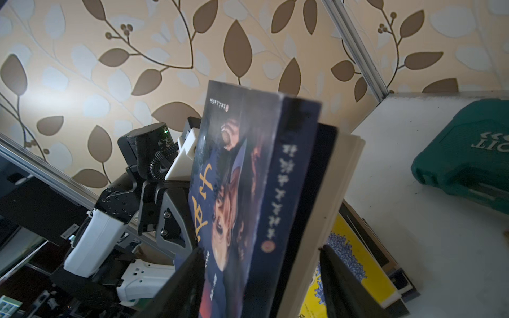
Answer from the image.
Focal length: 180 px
Operator: What is the depth value of the green tool case at (468, 157) in centimetres?
Robot: 29.9 centimetres
Operator: Does the green tool case at (468, 157) appear on the right-hand side relative to the gripper? Reply YES or NO.
Robot: YES
